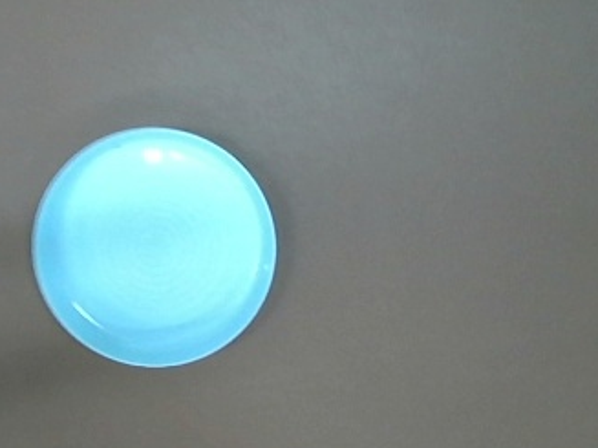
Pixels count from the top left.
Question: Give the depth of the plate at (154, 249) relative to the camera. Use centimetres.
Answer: 54.7 centimeters

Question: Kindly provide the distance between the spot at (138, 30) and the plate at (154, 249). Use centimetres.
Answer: 16.9 centimeters

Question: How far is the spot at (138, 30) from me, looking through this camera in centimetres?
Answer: 52.7 centimeters

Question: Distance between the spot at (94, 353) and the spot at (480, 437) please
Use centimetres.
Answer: 32.6 centimeters

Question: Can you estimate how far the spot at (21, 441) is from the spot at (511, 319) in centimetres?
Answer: 41.1 centimeters

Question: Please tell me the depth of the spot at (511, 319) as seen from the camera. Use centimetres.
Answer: 60.1 centimeters

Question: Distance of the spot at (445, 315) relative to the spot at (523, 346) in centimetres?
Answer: 7.2 centimeters

